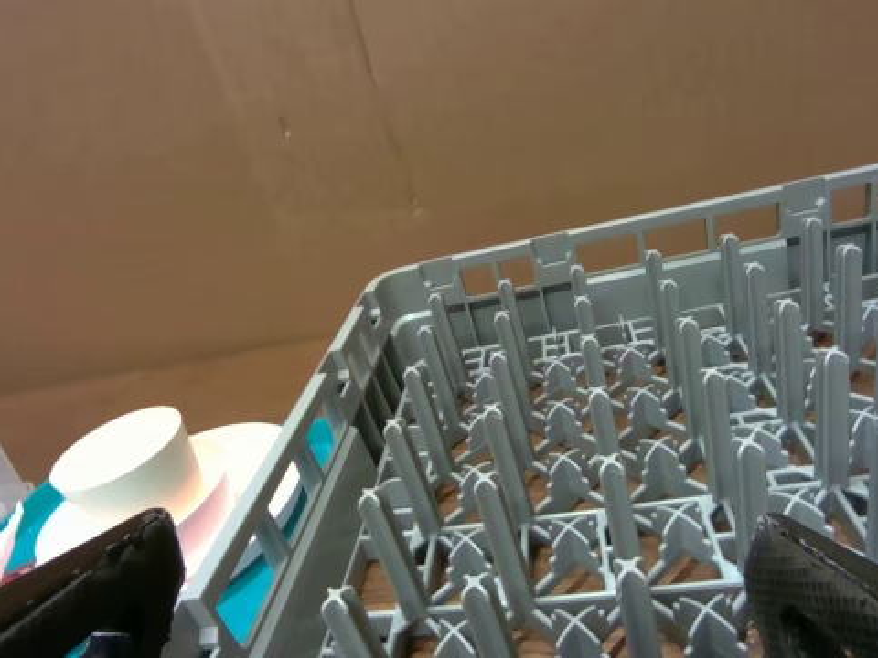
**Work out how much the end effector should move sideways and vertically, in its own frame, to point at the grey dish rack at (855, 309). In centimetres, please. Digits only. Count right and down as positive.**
24.8, 7.4

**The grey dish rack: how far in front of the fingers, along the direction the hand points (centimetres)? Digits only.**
27.4

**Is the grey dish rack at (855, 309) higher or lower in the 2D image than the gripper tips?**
higher

